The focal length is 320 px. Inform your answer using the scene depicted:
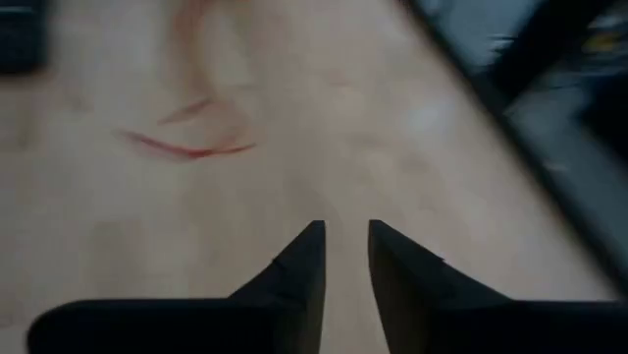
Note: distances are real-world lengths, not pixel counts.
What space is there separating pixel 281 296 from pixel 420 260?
3.5cm

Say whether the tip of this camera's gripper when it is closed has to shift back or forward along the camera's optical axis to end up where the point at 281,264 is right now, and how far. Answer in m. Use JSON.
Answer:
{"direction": "back", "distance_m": 0.036}

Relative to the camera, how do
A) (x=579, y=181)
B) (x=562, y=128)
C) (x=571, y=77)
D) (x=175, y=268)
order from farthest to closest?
(x=571, y=77), (x=562, y=128), (x=579, y=181), (x=175, y=268)

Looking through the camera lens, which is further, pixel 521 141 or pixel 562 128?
pixel 562 128

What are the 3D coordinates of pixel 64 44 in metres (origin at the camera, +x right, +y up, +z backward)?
(-0.293, 0.155, -0.366)

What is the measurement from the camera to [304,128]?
37.0 centimetres

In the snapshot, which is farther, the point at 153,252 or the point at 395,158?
the point at 395,158

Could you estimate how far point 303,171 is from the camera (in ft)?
1.112

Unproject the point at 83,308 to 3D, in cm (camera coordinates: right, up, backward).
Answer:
(-2.5, -1.4, -3.5)

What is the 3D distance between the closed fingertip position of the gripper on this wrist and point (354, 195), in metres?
0.229

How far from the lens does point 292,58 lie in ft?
1.404

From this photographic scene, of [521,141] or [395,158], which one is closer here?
[395,158]

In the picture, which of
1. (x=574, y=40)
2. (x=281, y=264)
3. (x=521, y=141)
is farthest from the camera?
(x=574, y=40)

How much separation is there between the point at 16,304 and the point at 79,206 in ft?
0.267

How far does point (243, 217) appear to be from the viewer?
0.983ft

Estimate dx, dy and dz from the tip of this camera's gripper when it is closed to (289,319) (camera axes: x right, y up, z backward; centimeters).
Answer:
(-1.4, -0.1, 6.5)

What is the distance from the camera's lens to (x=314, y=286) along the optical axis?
6.9 centimetres

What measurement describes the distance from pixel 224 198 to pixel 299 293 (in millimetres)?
261

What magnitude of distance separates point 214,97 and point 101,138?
0.399 ft

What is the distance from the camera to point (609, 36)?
6.269 feet

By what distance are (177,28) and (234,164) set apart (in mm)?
226

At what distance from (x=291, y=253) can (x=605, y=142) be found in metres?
2.234

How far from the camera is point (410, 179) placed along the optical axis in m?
0.361

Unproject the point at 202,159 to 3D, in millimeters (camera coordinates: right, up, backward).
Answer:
(-116, 19, -323)

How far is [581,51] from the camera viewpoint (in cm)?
197.8

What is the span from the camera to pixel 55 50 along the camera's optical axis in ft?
1.179

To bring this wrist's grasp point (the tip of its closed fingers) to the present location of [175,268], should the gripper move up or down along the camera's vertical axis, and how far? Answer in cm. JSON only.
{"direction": "down", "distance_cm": 5.7}
